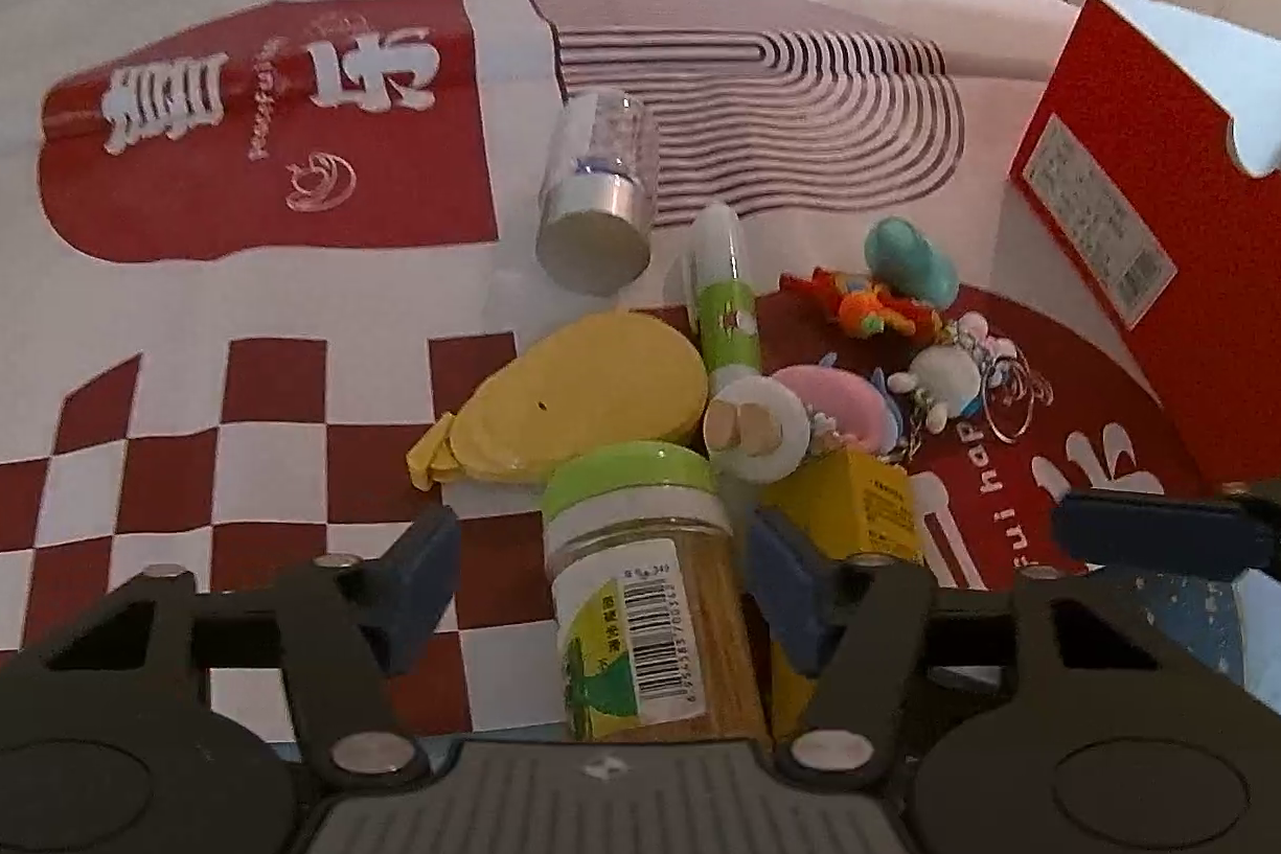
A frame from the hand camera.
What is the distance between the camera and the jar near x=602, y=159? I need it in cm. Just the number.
26.2
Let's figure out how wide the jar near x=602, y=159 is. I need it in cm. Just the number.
3.8
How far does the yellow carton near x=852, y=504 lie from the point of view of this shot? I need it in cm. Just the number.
18.1
